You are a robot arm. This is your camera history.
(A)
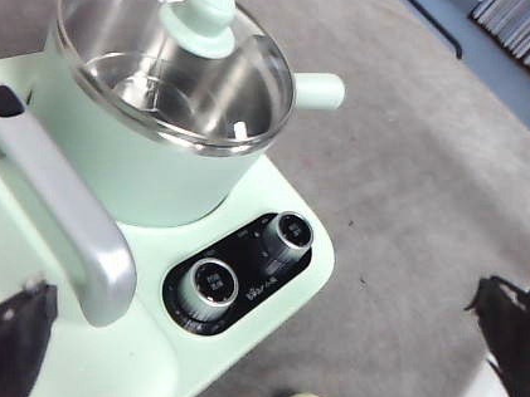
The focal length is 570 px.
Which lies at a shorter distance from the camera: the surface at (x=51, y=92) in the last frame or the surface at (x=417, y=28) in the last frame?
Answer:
the surface at (x=51, y=92) in the last frame
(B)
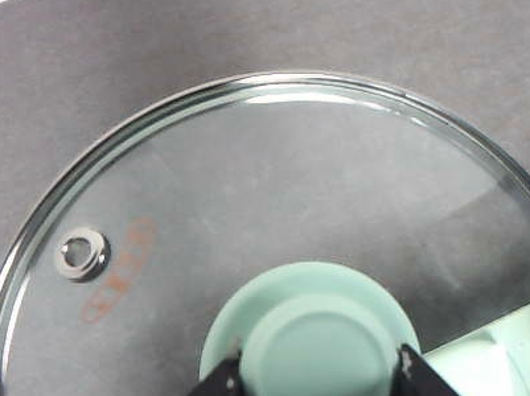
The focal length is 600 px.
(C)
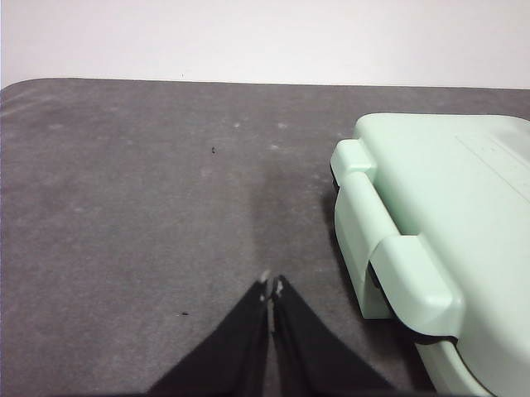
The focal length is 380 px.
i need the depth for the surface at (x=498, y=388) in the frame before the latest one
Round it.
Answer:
31 cm
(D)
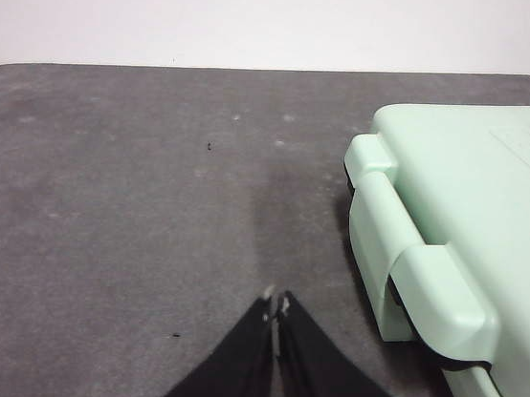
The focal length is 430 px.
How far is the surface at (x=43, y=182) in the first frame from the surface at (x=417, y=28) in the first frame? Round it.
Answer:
79 cm
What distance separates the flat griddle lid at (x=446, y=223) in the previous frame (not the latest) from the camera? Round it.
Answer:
21 cm
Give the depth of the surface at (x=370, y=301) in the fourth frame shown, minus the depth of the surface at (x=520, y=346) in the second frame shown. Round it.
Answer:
-8 cm
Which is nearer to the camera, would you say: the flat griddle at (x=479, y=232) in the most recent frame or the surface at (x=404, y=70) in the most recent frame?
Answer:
the flat griddle at (x=479, y=232) in the most recent frame
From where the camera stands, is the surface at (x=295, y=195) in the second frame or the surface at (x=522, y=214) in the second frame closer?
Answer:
the surface at (x=522, y=214) in the second frame
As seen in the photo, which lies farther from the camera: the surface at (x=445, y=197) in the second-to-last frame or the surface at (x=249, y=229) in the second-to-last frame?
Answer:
the surface at (x=249, y=229) in the second-to-last frame
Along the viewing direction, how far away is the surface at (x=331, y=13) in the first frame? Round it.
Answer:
80 cm
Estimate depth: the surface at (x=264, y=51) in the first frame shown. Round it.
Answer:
40 cm
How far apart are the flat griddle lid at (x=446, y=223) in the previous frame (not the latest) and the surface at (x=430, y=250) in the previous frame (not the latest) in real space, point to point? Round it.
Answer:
2 cm
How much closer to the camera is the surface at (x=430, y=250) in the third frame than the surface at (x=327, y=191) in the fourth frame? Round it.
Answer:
20 cm
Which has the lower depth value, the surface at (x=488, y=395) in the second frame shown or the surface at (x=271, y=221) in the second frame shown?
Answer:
the surface at (x=488, y=395) in the second frame shown
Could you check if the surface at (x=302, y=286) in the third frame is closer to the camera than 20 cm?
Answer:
no
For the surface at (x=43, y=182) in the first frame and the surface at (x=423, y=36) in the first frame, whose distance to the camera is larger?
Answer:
the surface at (x=423, y=36) in the first frame
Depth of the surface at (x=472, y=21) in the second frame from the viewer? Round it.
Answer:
49 cm
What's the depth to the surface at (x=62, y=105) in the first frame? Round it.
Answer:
32 cm
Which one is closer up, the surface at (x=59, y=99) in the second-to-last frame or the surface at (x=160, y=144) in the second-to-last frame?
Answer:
the surface at (x=160, y=144) in the second-to-last frame
